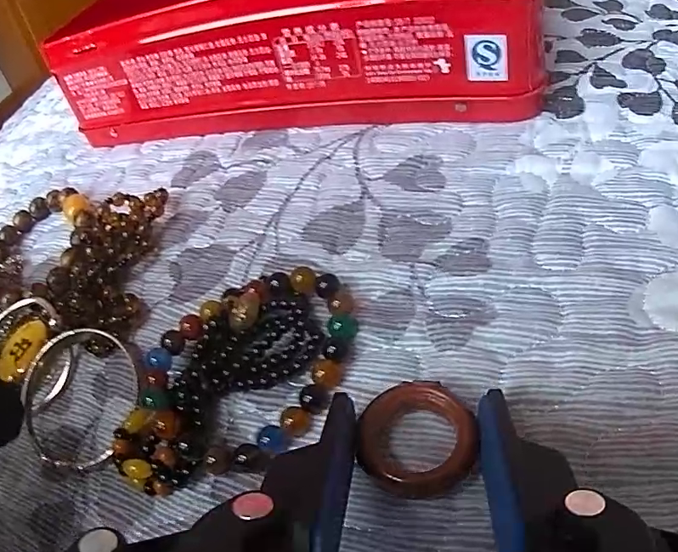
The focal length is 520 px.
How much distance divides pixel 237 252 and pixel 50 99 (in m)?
0.29

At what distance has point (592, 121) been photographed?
187mm

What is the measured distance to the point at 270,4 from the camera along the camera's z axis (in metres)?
0.18

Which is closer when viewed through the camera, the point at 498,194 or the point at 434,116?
the point at 498,194

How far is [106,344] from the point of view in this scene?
0.17m

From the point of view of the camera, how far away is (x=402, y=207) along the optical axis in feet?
0.59

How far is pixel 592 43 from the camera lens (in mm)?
227

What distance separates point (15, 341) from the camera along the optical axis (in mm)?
175

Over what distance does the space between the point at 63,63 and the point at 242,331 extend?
0.603 feet

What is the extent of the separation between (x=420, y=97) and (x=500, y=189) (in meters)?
0.05

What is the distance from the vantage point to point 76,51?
217 millimetres

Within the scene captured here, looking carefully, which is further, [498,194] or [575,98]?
[575,98]

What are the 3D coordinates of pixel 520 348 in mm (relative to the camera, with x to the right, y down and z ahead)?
(48, 20, 134)

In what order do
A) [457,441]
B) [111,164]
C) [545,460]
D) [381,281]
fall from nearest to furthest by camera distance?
[545,460]
[457,441]
[381,281]
[111,164]

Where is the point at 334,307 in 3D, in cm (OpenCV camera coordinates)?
(-0.1, 0.9, 15.3)

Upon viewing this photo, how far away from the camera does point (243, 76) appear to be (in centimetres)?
21.1

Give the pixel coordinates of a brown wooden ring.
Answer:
(415, 448)

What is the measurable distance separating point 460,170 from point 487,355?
79 mm
